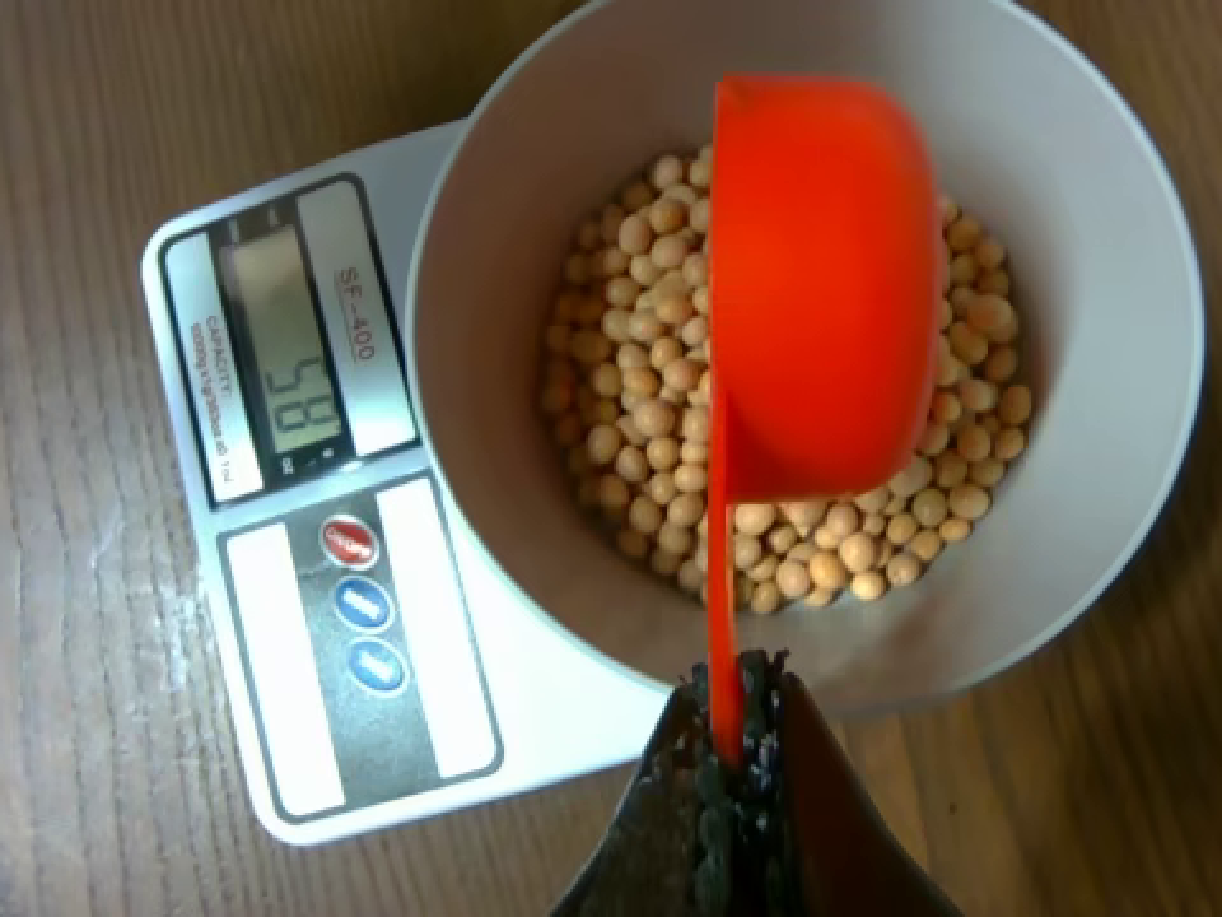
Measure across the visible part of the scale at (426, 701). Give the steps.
Real span ≈ 15.2 cm
Edge pixels: (284, 178), (476, 801)
Span in pixels = √((476 − 284)² + (801 − 178)²) = 652 px
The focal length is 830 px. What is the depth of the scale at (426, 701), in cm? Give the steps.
Depth = focal length × real span / span in pixels = 830 × 15.2 / 652 = 19.3 cm
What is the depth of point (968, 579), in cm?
14.3
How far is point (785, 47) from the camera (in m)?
0.14
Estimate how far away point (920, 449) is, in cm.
15.5
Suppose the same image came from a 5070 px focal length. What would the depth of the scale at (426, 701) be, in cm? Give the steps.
Depth = focal length × real span / span in pixels = 5070 × 15.2 / 652 = 118.2 cm
